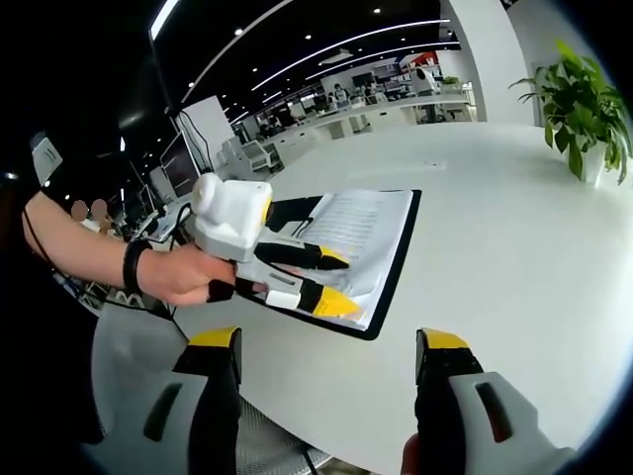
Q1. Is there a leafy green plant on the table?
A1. Yes, there is.

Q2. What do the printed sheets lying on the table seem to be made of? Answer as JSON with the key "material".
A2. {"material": "paper"}

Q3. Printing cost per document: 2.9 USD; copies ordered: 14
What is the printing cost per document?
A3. The printing cost per document is 2.9 USD.

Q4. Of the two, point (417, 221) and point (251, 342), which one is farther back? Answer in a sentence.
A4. In this photo, of point (417, 221) and point (251, 342), the more distant one is point (417, 221).

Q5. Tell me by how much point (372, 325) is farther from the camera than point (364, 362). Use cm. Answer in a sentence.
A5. The additional distance from the camera to point (372, 325), beyond point (364, 362), is 3.0 cm.

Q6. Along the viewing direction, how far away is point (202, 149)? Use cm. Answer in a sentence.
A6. Measured from the camera, point (202, 149) is 362.1 cm away.

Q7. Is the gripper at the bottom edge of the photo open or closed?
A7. It's open.

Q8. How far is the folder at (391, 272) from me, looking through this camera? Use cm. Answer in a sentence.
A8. In camera coordinates, the folder at (391, 272) has a depth of 26.6 cm.

